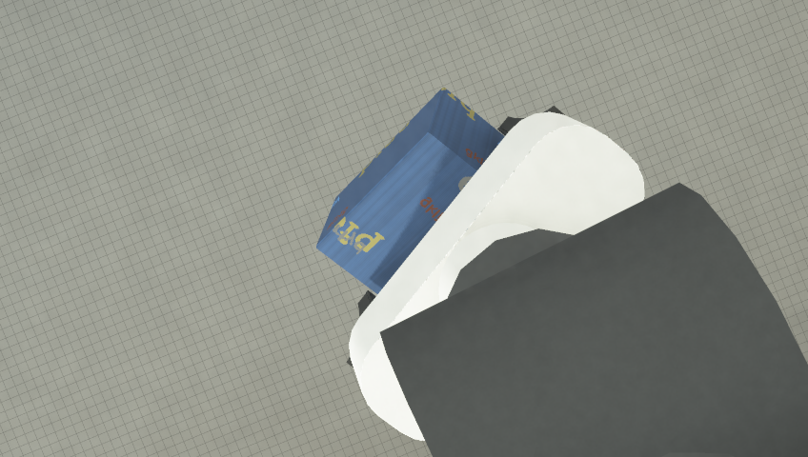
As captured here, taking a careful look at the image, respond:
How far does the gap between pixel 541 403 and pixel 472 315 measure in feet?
0.106

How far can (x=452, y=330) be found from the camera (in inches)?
13.52

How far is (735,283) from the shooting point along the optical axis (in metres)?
0.327

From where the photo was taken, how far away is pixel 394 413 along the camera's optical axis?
1.611ft

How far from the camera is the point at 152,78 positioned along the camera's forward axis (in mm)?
1630

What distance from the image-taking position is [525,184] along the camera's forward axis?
0.481 m

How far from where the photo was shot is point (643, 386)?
0.324 metres

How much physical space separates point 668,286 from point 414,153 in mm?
258

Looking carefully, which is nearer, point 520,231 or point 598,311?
point 598,311

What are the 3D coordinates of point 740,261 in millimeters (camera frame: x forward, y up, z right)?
(329, -8, 83)

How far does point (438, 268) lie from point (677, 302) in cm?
16.4

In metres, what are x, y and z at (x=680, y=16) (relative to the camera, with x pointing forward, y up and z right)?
(1.630, 0.259, 0.339)

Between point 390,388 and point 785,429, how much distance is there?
0.188 metres

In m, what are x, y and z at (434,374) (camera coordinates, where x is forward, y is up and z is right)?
(0.335, -0.037, 0.008)

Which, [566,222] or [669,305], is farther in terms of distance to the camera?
[566,222]

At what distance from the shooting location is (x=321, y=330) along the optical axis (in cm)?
163.1

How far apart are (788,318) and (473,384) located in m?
1.380

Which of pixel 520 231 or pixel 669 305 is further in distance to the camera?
pixel 520 231

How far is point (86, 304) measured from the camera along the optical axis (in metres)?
1.631

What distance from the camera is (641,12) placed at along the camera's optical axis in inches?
64.18

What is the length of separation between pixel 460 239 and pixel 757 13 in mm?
1250
